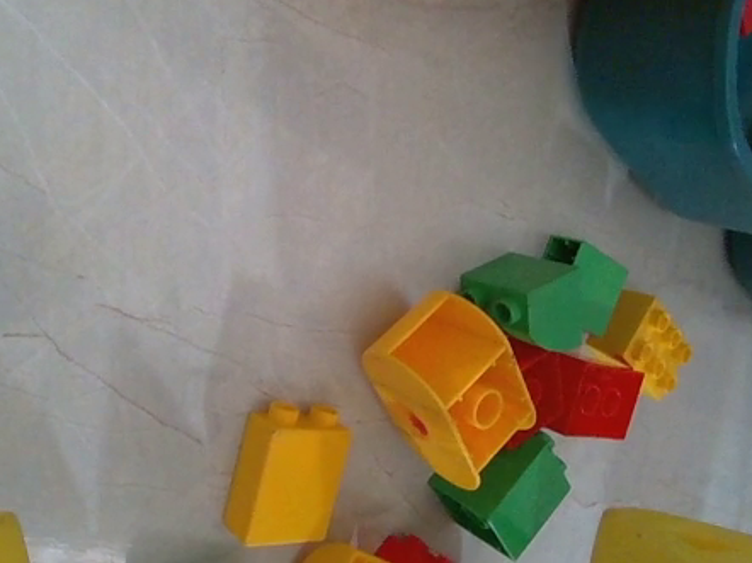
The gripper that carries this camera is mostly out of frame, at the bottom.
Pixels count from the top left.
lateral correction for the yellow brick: left by 0.005m
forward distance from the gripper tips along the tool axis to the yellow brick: 0.092m
